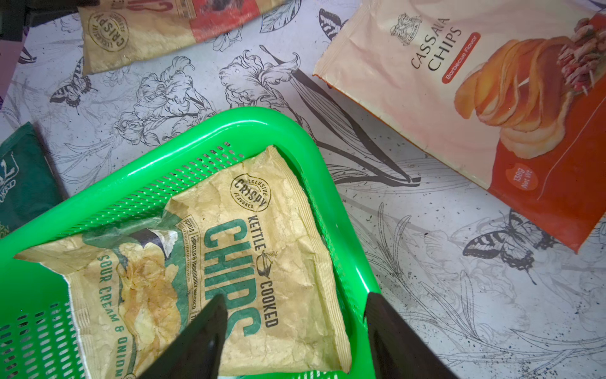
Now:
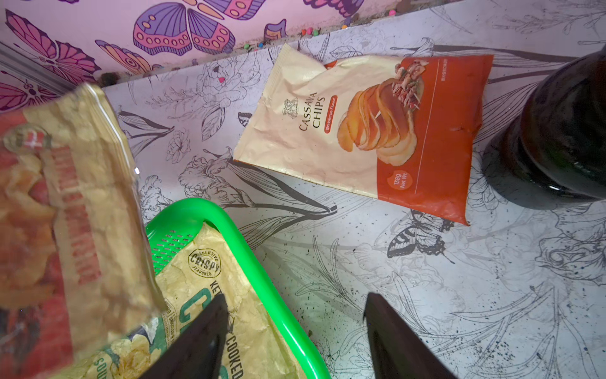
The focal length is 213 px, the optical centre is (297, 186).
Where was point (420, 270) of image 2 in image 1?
[494, 278]
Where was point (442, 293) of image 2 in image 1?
[509, 308]
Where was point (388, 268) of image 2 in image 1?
[458, 265]
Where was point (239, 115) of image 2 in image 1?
[320, 13]
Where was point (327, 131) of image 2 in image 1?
[446, 80]
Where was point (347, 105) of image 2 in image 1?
[489, 54]
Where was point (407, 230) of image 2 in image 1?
[496, 234]
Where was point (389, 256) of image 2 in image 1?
[465, 253]
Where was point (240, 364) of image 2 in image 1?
[275, 312]
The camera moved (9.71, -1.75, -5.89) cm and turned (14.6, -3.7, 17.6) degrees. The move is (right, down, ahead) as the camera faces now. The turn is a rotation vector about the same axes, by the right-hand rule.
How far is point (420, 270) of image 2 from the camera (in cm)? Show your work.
Same point in image 1: (494, 278)
Lens distortion: small
Corrected for the turn = (494, 278) rotated by (-14.6, 3.7, -17.6) degrees = (580, 276)
Shift in x = 580 − 420 = 160 px
Pixels from centre = 580 − 297 = 283 px
Depth = (focal length × move right − pixels from centre × move ahead) / shift = (213 × 9.71 − 283 × (-5.89)) / 160 = (2068.23 − (-1666.87)) / 160 = 3735.1 / 160 = 23.3 cm
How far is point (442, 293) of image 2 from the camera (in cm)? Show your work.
Same point in image 1: (509, 308)
Lens distortion: small, but non-square pixels can throw off triangulation
Estimated depth ≈ 22.6 cm
